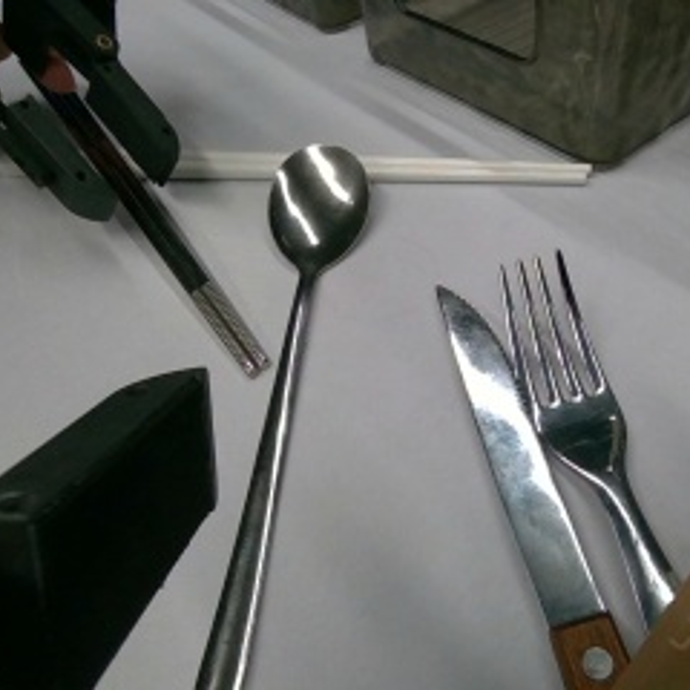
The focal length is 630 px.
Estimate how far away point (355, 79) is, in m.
0.299
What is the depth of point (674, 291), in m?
0.192
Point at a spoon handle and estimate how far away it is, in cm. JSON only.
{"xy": [228, 654], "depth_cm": 13.4}
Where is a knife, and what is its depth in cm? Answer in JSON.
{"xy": [590, 656], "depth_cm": 12.2}
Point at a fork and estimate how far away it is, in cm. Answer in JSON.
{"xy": [573, 406], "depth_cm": 16.6}
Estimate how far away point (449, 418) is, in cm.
16.9
